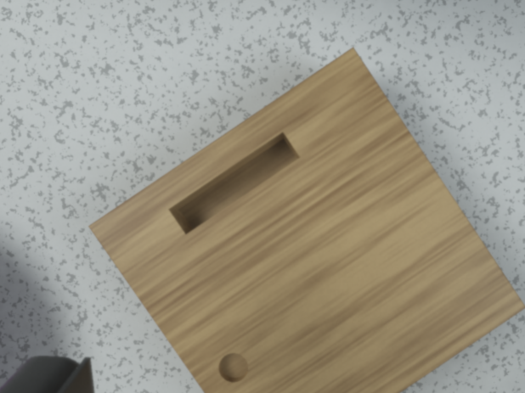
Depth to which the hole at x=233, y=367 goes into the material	0.4 cm
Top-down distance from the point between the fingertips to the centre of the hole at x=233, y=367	3.4 cm
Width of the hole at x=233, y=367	1.0 cm
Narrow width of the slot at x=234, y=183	1.0 cm
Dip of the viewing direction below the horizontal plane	86°
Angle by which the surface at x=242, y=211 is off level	0°
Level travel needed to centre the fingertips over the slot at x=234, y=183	5.3 cm
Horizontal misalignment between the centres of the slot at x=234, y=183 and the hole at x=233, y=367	6.1 cm
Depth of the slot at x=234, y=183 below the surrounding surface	1.4 cm
